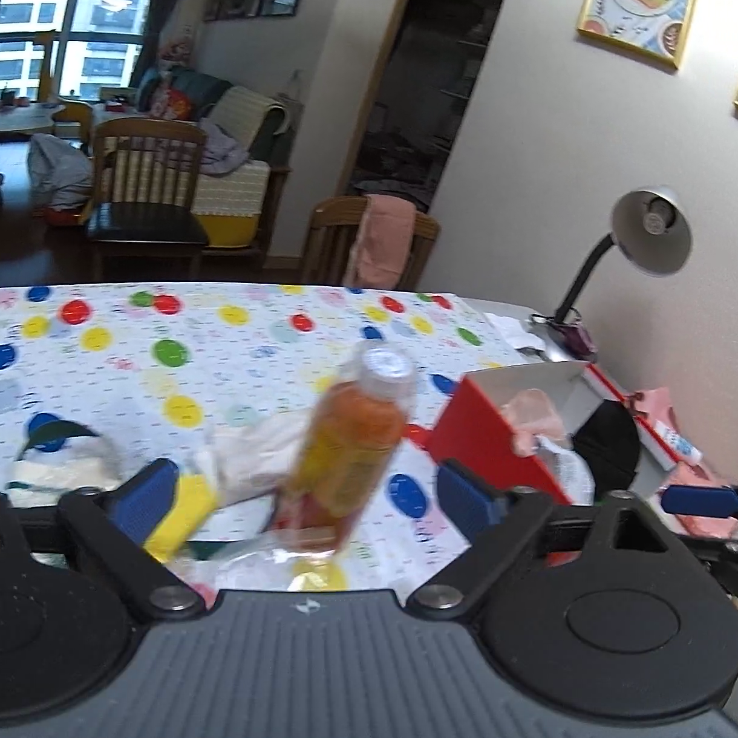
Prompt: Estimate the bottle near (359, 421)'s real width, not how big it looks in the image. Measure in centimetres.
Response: I'd put it at 5.7 centimetres.

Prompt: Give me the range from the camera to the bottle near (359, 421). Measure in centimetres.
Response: The bottle near (359, 421) sits about 26.9 centimetres away.

